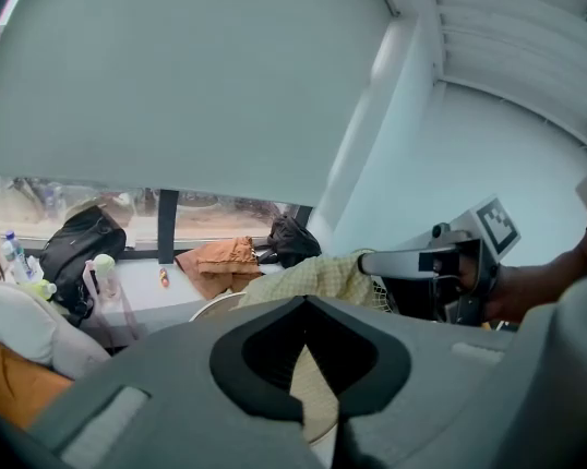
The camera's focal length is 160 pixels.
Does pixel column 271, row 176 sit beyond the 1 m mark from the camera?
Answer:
no
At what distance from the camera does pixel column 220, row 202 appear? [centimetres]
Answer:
roughly 109.8 cm
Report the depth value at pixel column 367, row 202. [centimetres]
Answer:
roughly 126.7 cm
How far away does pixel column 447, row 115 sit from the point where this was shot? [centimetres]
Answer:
roughly 111.6 cm
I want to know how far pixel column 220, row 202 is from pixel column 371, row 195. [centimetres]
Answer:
roughly 118.0 cm
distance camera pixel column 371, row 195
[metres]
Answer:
roughly 1.267 m
